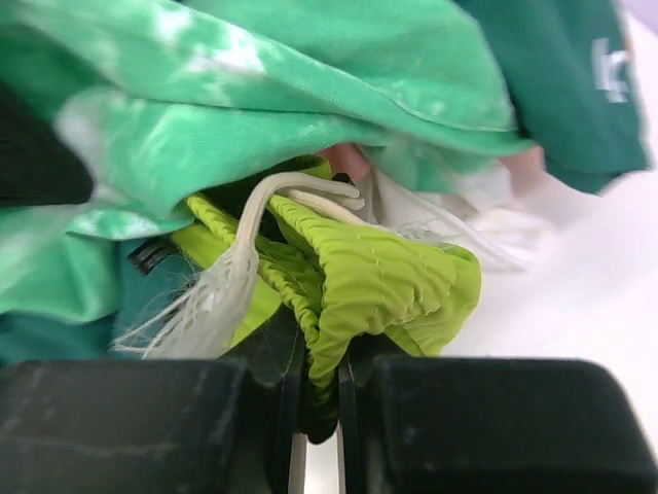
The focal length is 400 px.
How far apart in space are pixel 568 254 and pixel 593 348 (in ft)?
0.24

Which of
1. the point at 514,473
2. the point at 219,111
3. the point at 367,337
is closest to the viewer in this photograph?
the point at 514,473

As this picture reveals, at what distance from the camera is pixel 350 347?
88mm

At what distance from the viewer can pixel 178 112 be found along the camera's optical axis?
12.9 cm

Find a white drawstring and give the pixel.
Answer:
(242,257)

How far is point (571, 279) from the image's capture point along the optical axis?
0.31 metres

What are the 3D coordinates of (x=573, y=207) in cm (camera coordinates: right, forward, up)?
(20.3, 33.4, 3.3)

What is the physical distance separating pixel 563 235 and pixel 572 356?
0.10m

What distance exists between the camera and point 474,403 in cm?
3.2

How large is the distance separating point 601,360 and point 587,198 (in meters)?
0.14

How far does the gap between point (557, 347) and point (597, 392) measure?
0.984 ft

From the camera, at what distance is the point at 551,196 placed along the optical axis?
1.109ft

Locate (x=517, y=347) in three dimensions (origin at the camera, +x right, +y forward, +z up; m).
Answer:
(0.136, 0.290, -0.073)

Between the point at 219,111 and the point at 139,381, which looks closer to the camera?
the point at 139,381

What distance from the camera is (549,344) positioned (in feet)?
0.95

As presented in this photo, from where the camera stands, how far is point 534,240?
31.5cm

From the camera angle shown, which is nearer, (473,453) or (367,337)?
(473,453)

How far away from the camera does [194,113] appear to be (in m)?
0.13
